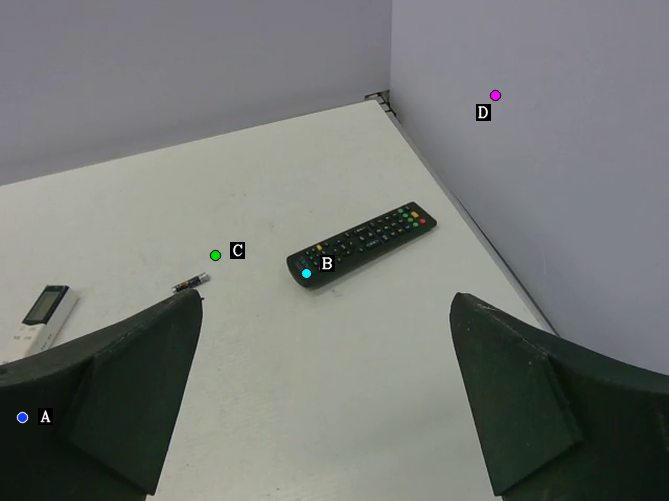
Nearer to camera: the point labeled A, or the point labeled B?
the point labeled A
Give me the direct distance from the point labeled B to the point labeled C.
13.2 centimeters
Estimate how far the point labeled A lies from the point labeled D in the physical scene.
48.8 centimeters
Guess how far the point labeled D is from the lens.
44.9 centimeters
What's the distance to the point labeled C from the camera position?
50.6 centimeters
